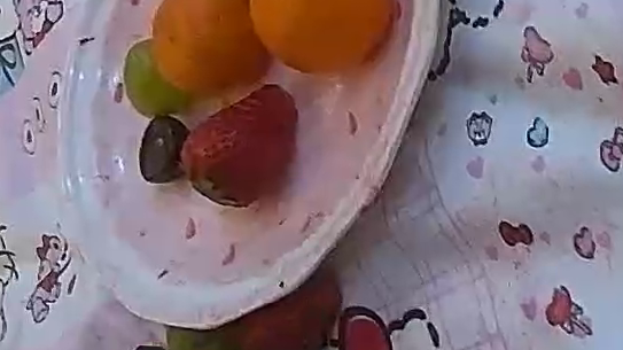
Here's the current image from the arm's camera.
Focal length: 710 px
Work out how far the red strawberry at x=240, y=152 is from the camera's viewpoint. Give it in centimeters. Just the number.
22.3

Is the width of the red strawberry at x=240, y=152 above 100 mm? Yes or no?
No.

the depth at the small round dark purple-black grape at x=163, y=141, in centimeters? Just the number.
26.2

